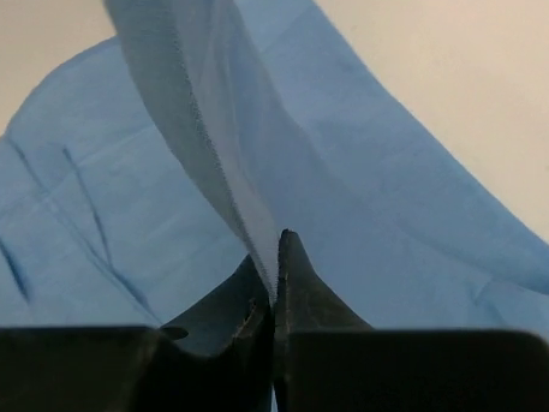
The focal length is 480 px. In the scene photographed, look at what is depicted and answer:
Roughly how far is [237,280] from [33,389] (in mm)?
72

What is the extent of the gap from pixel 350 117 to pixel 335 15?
0.096 metres

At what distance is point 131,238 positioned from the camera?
352 millimetres

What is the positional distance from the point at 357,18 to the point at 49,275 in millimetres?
308

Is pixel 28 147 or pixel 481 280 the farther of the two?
pixel 28 147

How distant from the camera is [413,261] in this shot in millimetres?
309

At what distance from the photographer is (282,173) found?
1.122ft

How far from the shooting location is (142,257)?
347mm

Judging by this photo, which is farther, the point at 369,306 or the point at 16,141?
the point at 16,141

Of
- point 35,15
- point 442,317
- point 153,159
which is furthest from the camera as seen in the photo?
point 35,15

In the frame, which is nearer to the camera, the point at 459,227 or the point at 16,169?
the point at 459,227

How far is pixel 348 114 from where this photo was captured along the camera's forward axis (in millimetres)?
350

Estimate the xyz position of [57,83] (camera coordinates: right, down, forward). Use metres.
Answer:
(-0.177, -0.100, 0.388)

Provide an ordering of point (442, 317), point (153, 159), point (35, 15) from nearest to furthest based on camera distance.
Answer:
point (442, 317)
point (153, 159)
point (35, 15)

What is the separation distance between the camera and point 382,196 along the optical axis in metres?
0.326

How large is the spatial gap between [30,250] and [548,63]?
41.1cm

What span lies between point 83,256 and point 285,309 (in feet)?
0.996

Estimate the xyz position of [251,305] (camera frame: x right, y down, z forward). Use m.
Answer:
(-0.004, 0.019, 0.090)

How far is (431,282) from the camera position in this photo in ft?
0.995

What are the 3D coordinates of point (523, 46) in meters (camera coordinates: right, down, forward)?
(0.188, -0.121, 0.343)

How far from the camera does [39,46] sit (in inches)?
16.78

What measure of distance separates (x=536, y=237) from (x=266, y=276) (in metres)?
0.258

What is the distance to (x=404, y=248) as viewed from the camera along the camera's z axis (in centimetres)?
31.3
